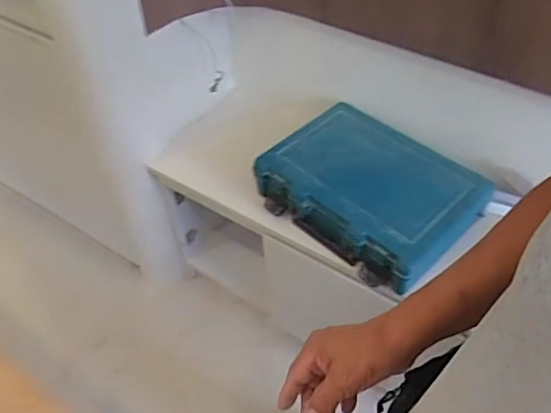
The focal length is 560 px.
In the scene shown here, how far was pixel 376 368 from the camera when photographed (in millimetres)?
515

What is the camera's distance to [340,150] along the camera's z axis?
1.22 meters

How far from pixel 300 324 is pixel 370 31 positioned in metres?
0.66

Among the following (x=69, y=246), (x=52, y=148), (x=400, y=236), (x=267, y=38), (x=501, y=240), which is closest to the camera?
(x=501, y=240)

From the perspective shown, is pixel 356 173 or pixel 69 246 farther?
pixel 69 246

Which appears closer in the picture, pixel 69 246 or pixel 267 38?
pixel 267 38

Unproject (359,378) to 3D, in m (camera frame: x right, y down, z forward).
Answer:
(0.076, 0.157, 0.514)

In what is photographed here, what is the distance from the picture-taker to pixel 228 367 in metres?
1.50

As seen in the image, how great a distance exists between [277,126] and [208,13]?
33.0 cm

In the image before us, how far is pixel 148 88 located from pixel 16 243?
87.0 cm

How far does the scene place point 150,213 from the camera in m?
1.53

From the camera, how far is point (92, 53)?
1.20 m

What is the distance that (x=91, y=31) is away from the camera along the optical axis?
1171mm

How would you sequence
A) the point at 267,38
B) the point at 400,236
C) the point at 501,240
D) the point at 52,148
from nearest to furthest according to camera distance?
the point at 501,240 → the point at 400,236 → the point at 267,38 → the point at 52,148

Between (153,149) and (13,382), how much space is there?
0.80 metres

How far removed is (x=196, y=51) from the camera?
128.7 centimetres

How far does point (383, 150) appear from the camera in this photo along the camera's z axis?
1.23 m

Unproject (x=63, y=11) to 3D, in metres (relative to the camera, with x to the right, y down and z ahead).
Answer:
(-0.436, -0.403, 1.163)

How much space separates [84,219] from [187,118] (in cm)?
49.6

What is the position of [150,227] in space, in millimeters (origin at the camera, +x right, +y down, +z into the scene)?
(-348, 59, 1575)

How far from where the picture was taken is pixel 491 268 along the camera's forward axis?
1.637 ft

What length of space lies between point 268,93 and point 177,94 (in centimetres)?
22.0

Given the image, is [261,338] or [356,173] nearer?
[356,173]
